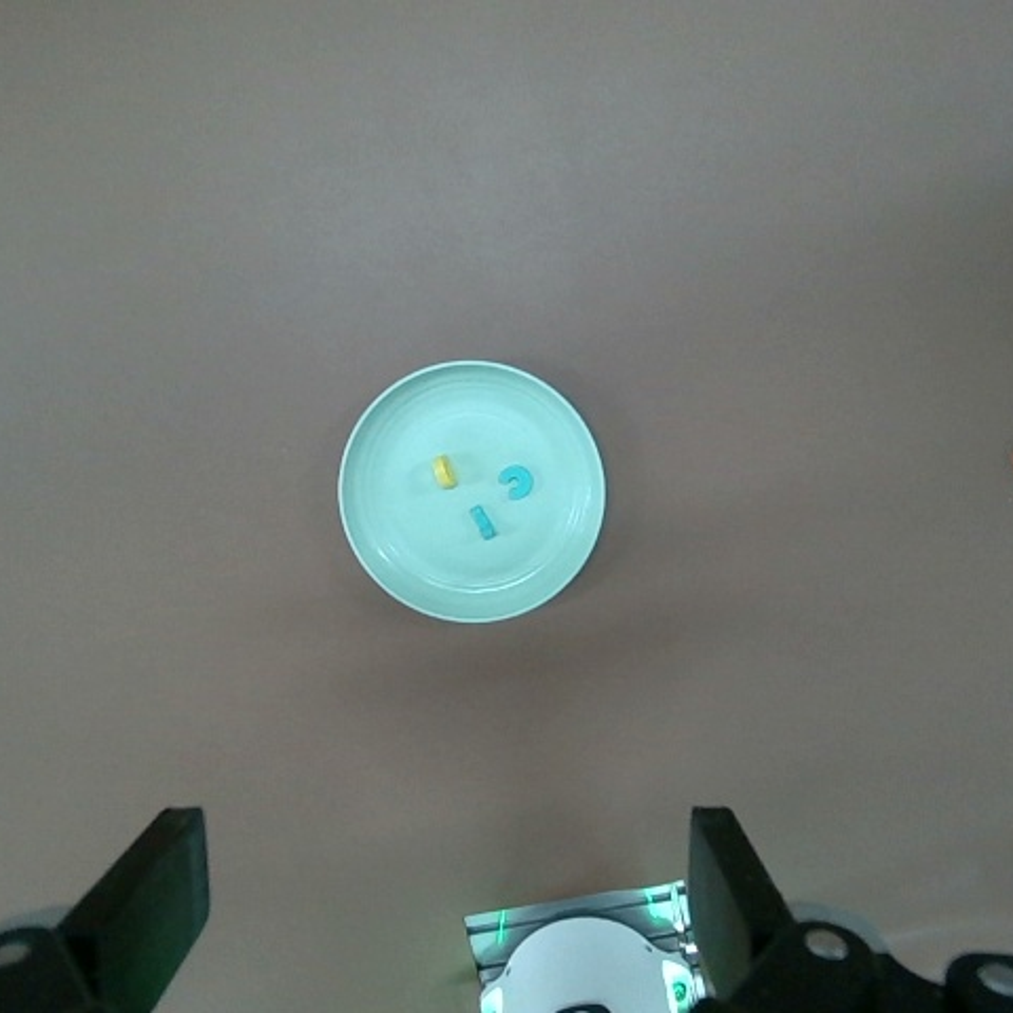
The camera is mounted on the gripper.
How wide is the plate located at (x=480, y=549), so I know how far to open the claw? 20 centimetres
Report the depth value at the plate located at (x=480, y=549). 64 centimetres
